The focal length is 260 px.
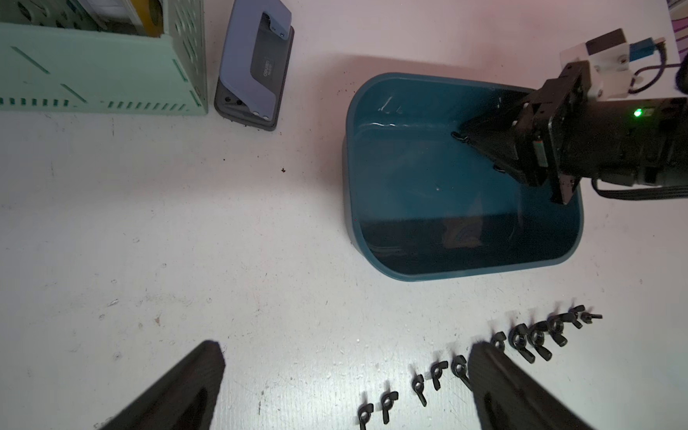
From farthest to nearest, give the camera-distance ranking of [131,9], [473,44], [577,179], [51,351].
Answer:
[473,44] > [577,179] > [51,351] > [131,9]

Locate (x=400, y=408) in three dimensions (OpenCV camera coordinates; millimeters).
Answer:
(55, 177, 259)

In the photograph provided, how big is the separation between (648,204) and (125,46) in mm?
635

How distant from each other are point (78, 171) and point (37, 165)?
0.026 meters

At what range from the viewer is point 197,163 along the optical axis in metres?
0.233

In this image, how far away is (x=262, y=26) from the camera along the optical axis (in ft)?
0.790

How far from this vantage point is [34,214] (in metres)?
0.200

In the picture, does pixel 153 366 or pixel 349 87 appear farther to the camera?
pixel 349 87

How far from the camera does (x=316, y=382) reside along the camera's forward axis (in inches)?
9.50

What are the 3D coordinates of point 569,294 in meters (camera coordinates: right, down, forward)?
(0.284, 0.094, 0.329)

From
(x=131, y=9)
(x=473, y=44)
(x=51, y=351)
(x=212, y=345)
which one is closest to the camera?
(x=212, y=345)

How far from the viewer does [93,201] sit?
0.689 feet

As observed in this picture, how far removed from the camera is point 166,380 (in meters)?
0.075

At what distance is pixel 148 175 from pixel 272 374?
19.3 centimetres

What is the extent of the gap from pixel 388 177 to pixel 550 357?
25.8 cm

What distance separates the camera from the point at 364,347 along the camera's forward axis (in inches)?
10.08

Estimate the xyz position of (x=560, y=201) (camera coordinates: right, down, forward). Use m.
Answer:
(0.196, -0.011, 0.235)

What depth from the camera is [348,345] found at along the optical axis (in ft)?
0.826

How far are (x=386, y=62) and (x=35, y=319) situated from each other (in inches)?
14.84

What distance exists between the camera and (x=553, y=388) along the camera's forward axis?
308 mm

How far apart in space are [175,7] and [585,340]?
1.714ft

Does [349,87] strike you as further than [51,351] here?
Yes

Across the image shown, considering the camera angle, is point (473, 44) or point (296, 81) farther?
point (473, 44)
